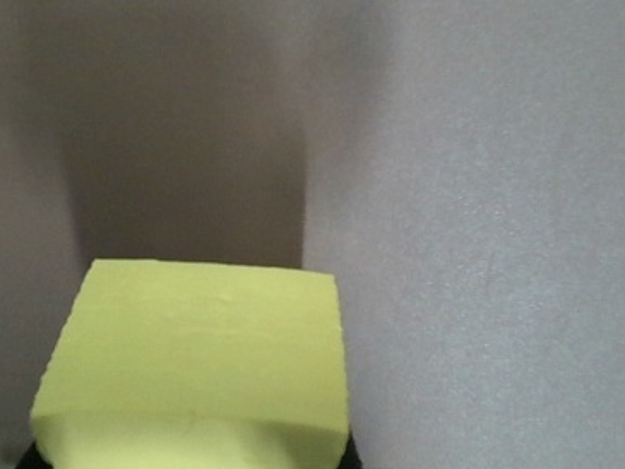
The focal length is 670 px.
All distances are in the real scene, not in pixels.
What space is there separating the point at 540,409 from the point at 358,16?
138 mm

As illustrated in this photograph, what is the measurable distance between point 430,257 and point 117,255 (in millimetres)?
99

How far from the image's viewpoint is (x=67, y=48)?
0.614 ft

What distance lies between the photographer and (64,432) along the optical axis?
0.122 meters

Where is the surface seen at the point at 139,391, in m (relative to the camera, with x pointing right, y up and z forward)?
(-0.033, -0.030, 0.126)

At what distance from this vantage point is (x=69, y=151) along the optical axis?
199 mm

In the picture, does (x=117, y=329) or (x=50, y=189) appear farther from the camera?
(x=50, y=189)

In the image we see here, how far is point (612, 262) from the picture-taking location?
20.4 centimetres

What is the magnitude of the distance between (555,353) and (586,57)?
91 mm

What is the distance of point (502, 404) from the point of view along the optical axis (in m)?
0.225

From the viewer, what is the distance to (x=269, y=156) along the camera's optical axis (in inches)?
7.76

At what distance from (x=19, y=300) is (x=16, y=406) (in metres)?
0.046

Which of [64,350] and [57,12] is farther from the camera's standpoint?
[57,12]

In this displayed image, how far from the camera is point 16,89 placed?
0.632 ft

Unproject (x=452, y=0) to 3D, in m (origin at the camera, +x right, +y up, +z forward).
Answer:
(0.037, 0.062, 0.178)

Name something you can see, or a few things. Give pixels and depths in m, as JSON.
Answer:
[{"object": "yellow block", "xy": [196, 413], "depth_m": 0.123}]

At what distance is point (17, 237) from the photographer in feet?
0.695

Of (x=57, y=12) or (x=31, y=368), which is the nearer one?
(x=57, y=12)
